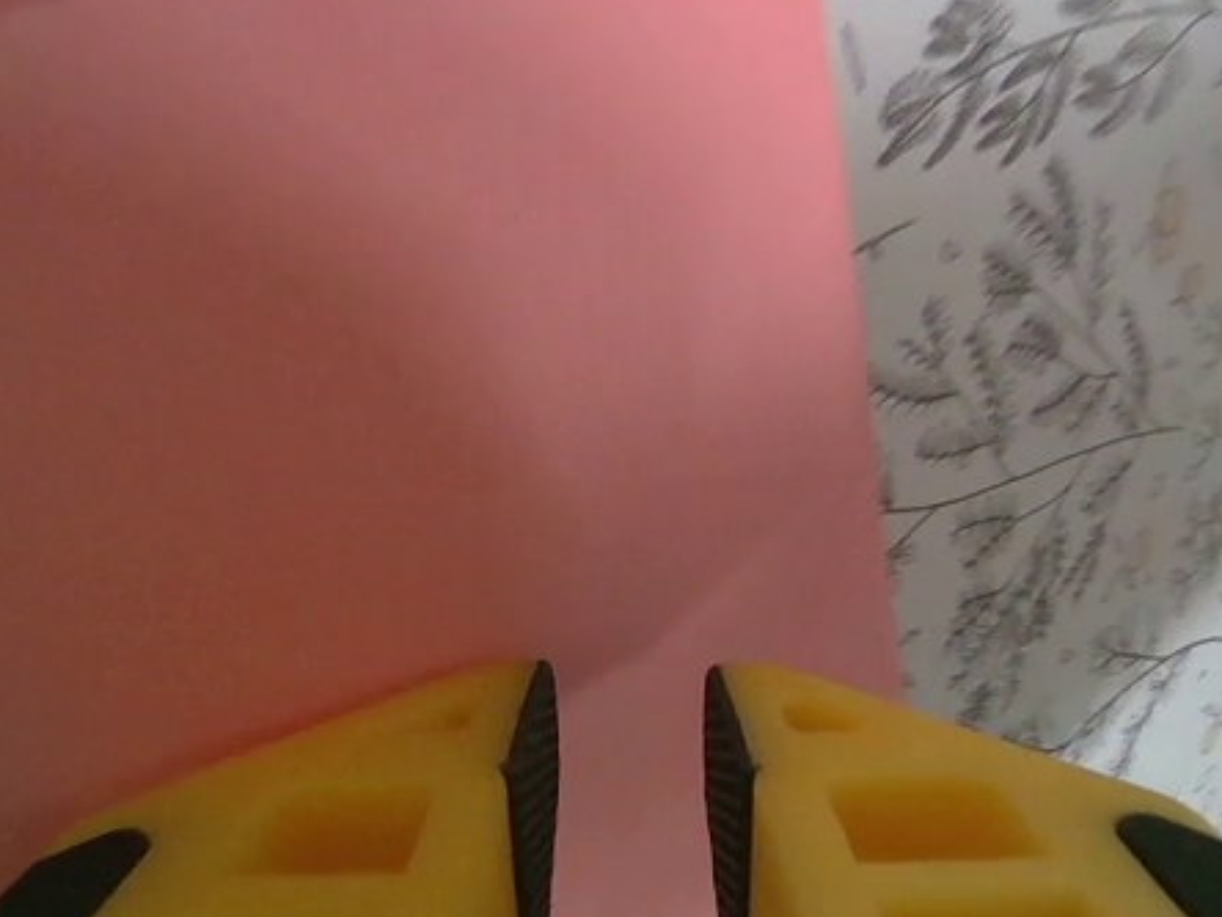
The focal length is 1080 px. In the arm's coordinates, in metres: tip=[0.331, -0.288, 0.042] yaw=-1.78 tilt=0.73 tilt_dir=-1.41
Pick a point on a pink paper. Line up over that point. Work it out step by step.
Pink paper: at (306, 304)
Spot straight below the gripper: (508, 630)
Gap right in the picture ~ -0.018 m
Gap up in the picture ~ 0.036 m
Picture right, in the arm's axes = (cos(yaw), sin(yaw)) = (cos(-1.78), sin(-1.78)) = (-0.208, -0.978)
Picture up, in the arm's axes = (-sin(yaw), cos(yaw)) = (0.978, -0.208)
Move = gap right * picture right + gap up * picture up = -0.018 * (-0.208, -0.978) + 0.036 * (0.978, -0.208) = (0.039, 0.010) m
New position = tip + move = (0.331, -0.288) + (0.039, 0.010) = (0.370, -0.278) m
Distance to move = sqrt(0.039**2 + 0.010**2) = 0.040 m
Lined up already (within 0.02 m)? 0.040 >= 0.02, so no
